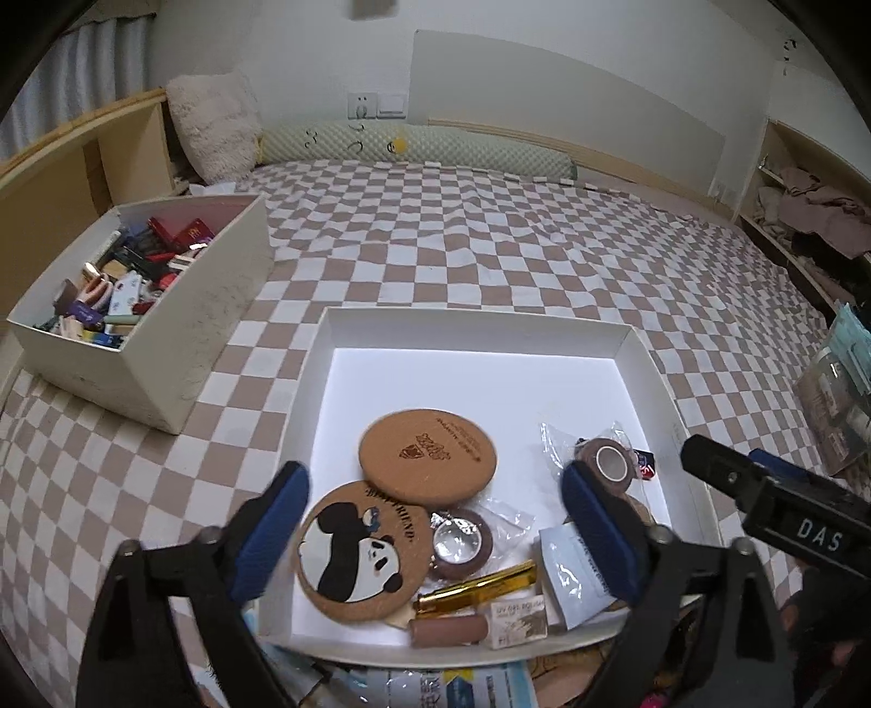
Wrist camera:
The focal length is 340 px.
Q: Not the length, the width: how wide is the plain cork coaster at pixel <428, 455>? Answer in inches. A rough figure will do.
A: 4 in.
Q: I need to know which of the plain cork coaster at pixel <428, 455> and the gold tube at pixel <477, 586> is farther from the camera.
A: The plain cork coaster.
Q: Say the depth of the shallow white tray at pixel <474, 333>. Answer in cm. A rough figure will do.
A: 32 cm.
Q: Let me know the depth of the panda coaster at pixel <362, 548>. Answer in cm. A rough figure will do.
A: 18 cm.
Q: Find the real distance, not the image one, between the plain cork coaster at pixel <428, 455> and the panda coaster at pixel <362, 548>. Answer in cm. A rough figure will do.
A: 8 cm.
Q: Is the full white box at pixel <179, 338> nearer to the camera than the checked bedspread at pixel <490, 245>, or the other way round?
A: The full white box.
